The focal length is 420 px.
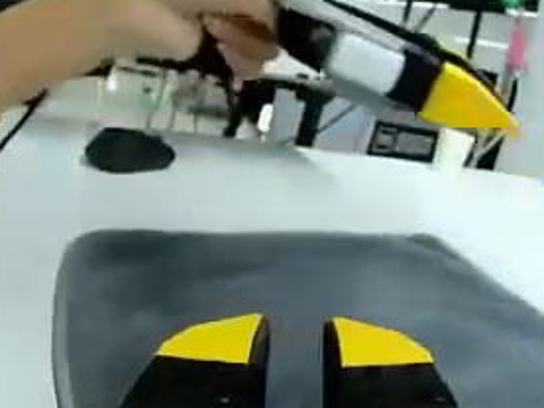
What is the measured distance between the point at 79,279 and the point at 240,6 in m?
0.18

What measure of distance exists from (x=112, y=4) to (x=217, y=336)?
0.558 feet

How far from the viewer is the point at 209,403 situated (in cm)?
7.6

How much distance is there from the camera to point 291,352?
21.9 centimetres

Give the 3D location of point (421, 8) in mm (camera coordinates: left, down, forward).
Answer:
(-1603, -2031, 3857)

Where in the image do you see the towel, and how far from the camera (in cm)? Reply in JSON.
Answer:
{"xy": [415, 318], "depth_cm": 26.8}

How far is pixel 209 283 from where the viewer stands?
26.3 cm

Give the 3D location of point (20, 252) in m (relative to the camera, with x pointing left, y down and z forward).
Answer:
(0.159, 0.037, 0.230)

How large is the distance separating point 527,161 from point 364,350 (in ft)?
9.01

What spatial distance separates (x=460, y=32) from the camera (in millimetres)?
3465

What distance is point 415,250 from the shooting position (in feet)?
1.22

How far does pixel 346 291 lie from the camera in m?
0.29

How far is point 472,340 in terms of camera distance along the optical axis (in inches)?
9.82

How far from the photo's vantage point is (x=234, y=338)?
4.01 inches

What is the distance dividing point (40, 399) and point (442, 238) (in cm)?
40.7

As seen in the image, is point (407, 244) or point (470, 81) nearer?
point (470, 81)

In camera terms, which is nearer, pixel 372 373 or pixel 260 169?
pixel 372 373
